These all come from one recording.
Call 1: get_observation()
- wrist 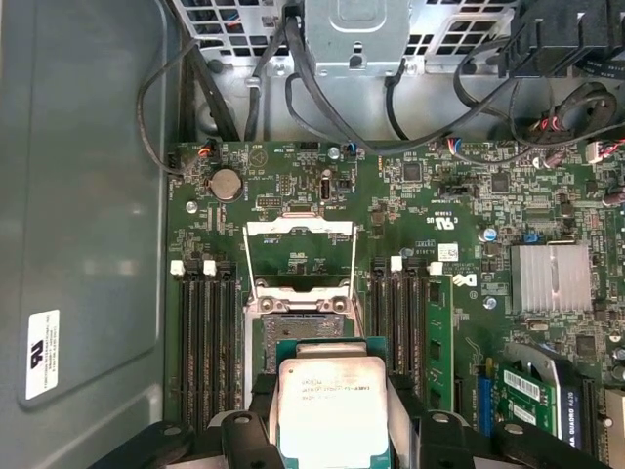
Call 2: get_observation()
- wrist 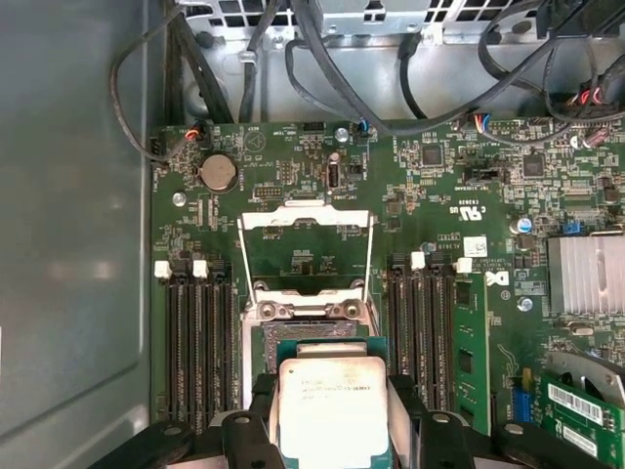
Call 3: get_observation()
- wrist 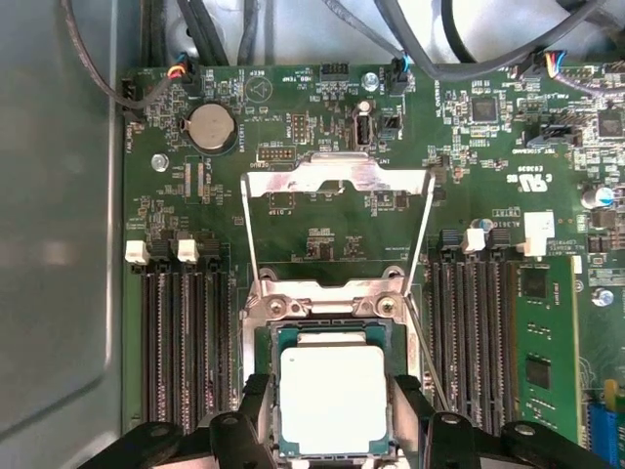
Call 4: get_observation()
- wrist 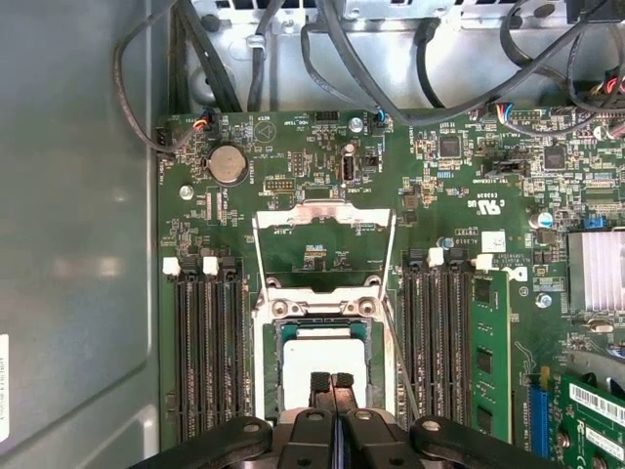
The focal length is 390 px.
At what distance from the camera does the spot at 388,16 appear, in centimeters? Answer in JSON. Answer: {"estimate_cm": 14.3}
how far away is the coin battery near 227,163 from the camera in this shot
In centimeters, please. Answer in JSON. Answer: {"estimate_cm": 20.8}
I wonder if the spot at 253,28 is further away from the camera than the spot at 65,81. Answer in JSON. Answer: {"estimate": true}
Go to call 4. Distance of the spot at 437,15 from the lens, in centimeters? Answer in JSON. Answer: {"estimate_cm": 14.4}
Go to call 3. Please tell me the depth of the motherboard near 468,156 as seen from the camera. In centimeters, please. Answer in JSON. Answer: {"estimate_cm": 17.3}
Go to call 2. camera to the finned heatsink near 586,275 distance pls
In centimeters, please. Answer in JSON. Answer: {"estimate_cm": 20.5}
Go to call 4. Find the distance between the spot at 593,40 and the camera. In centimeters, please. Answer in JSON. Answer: {"estimate_cm": 21.6}
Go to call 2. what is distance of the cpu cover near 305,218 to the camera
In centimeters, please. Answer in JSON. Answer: {"estimate_cm": 22.1}
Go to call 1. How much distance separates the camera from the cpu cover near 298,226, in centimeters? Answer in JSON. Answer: {"estimate_cm": 25.2}
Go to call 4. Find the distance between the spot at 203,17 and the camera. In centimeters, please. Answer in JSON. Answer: {"estimate_cm": 22.6}
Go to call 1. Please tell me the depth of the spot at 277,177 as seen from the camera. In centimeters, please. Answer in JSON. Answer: {"estimate_cm": 25.7}
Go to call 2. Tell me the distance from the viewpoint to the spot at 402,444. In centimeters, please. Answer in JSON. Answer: {"estimate_cm": 12.4}
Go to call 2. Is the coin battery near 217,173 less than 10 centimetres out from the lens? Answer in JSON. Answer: {"estimate": false}
